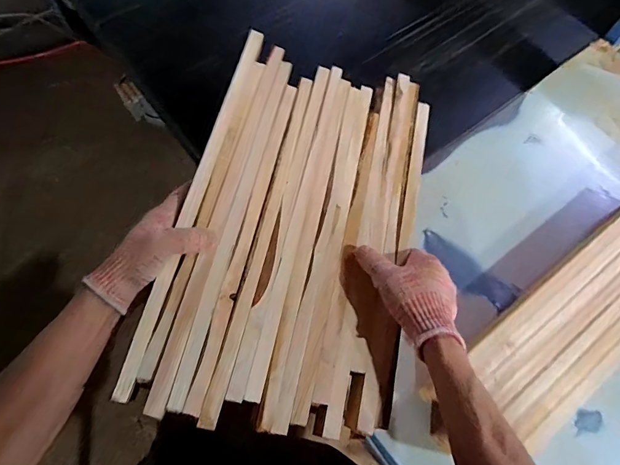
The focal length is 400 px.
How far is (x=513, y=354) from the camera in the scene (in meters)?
0.519

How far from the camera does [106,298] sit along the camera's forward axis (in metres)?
0.426

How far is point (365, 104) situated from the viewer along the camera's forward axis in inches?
23.73

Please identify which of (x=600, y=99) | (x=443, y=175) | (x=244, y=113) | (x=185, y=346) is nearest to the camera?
(x=185, y=346)

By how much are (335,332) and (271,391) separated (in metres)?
0.096

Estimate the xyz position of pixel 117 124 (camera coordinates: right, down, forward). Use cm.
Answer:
(-85.7, -48.1, 177.4)

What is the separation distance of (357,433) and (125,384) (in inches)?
9.81

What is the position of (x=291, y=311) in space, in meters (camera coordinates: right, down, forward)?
(-0.022, 0.092, 0.464)

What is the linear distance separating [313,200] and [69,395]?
13.73 inches

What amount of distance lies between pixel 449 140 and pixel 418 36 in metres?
0.275

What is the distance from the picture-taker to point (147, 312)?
1.410 ft

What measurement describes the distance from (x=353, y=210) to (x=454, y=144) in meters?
0.312

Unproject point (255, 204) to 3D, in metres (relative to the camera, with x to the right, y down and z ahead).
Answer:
(-0.069, -0.036, 0.508)

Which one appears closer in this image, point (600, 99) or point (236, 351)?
point (236, 351)

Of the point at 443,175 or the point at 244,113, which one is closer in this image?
the point at 244,113

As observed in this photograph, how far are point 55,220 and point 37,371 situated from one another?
160.3 centimetres

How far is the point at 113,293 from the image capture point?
42.9 cm

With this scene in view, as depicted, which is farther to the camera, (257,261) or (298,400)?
(257,261)

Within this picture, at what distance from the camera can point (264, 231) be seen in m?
0.497

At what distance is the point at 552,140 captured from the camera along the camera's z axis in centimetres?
73.4

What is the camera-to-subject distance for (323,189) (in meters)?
0.536

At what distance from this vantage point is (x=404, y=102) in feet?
2.036

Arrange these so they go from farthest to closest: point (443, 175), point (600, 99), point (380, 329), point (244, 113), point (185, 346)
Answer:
1. point (600, 99)
2. point (443, 175)
3. point (244, 113)
4. point (380, 329)
5. point (185, 346)
